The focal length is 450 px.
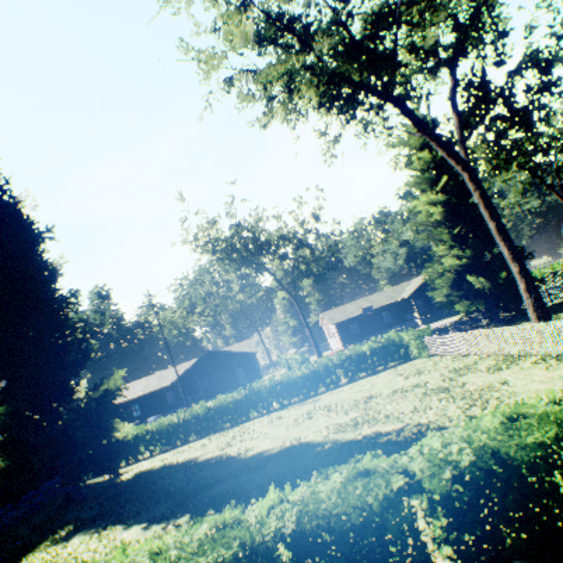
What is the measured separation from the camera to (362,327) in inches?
2572

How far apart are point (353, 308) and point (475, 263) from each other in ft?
119

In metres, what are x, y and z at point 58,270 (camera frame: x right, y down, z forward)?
(-12.52, -0.49, 24.43)

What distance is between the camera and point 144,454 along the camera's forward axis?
30504 millimetres

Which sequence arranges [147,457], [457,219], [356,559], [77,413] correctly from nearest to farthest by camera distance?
[356,559], [77,413], [147,457], [457,219]

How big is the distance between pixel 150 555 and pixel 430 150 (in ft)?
109

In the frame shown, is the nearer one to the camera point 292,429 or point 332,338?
point 292,429

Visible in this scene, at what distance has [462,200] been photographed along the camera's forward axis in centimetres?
3287

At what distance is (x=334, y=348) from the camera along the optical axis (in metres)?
72.5

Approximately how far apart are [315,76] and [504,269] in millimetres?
19071

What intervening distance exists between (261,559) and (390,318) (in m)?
69.3

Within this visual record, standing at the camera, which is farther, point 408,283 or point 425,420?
point 408,283

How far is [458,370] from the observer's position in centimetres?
2071

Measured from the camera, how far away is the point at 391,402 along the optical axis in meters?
19.2

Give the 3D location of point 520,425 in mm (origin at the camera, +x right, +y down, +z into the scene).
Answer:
(3247, 1995, 6186)

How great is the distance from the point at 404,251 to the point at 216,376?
133ft

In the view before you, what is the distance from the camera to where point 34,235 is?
80.5ft

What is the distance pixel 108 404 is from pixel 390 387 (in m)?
14.4

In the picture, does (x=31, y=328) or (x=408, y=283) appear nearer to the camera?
(x=31, y=328)

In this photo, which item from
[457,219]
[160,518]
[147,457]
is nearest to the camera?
[160,518]

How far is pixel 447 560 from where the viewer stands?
650 cm

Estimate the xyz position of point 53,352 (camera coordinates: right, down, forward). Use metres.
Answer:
(-11.74, 3.71, 22.10)

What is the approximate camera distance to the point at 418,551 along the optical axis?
223 inches
